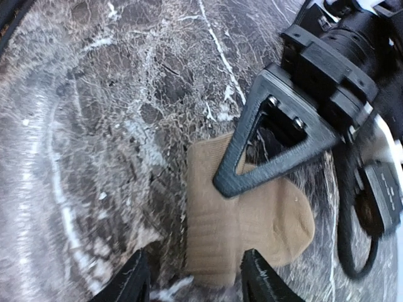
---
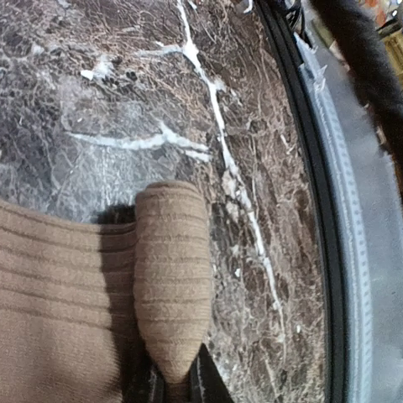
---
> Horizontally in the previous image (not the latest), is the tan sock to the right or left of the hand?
Right.
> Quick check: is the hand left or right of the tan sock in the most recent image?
Right.
